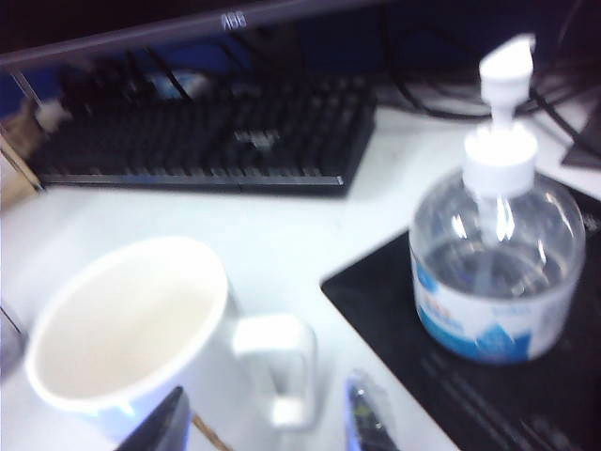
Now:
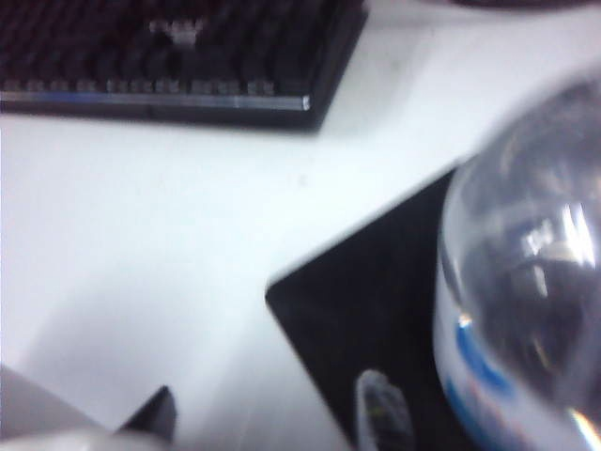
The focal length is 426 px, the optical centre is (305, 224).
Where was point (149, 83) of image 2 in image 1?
[241, 171]
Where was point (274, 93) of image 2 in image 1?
[321, 175]
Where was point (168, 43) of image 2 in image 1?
[253, 147]
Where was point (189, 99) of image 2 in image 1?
[267, 179]
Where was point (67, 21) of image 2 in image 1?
[181, 132]
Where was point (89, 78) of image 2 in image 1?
[201, 168]
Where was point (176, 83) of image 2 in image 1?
[258, 171]
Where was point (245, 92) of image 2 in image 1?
[303, 175]
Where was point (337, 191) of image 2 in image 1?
[361, 231]
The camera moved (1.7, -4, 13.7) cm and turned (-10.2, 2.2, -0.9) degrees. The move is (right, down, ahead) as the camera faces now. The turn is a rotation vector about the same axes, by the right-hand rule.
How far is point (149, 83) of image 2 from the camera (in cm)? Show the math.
Match in image 1: (241, 171)
Lens distortion: small
Without the rotation = (241, 171) rotated by (10.2, -2.2, 0.9) degrees = (223, 90)
Parallax in x = 223 - 149 = 74 px
Pixels from centre = 223 - 305 = -82 px
Depth = (focal length × move right - pixels from centre × move ahead) / parallax = (426 × 1.7 - (-82) × 13.7) / 74 = (724.2 - (-1123.4)) / 74 = 1847.6 / 74 = 25.0 cm
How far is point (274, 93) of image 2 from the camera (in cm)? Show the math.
Match in image 1: (321, 175)
Lens distortion: small
Without the rotation = (321, 175) rotated by (10.2, -2.2, 0.9) degrees = (306, 96)
Parallax in x = 306 - 274 = 32 px
Pixels from centre = 306 - 305 = 1 px
Depth = (focal length × move right - pixels from centre × move ahead) / parallax = (426 × 1.7 - 1 × 13.7) / 32 = (724.2 - 13.7) / 32 = 710.5 / 32 = 22.2 cm
